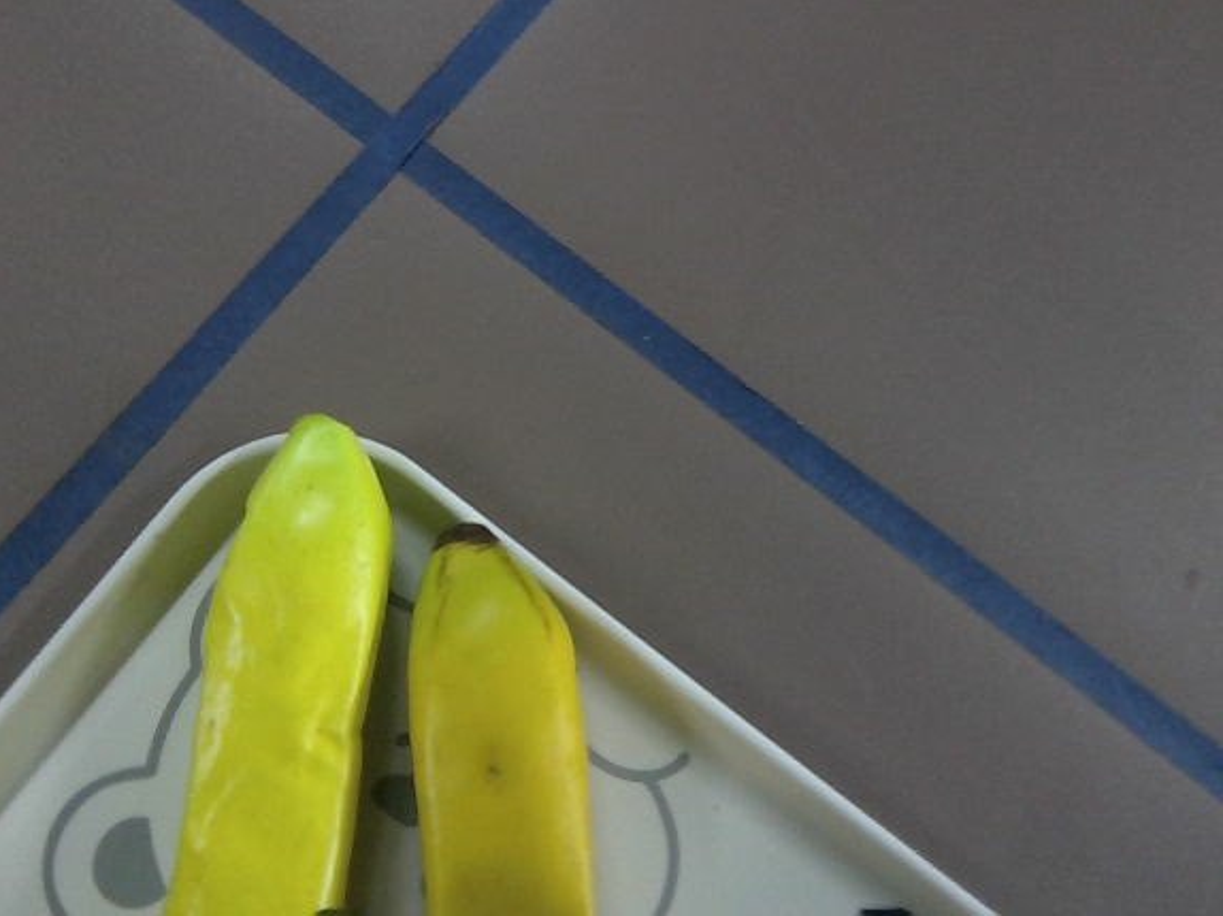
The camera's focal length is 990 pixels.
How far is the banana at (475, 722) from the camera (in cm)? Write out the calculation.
Real size ≈ 3.1 cm
Endpoints: (410, 727), (582, 716)
Apparent size = √((582 - 410)² + (727 - 716)²) = 172 px
Depth = focal length · real size / apparent size = 990 · 3.1 / 172 = 17.8 cm
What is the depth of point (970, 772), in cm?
21.0
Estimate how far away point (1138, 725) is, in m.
0.215
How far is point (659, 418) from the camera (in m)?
0.221
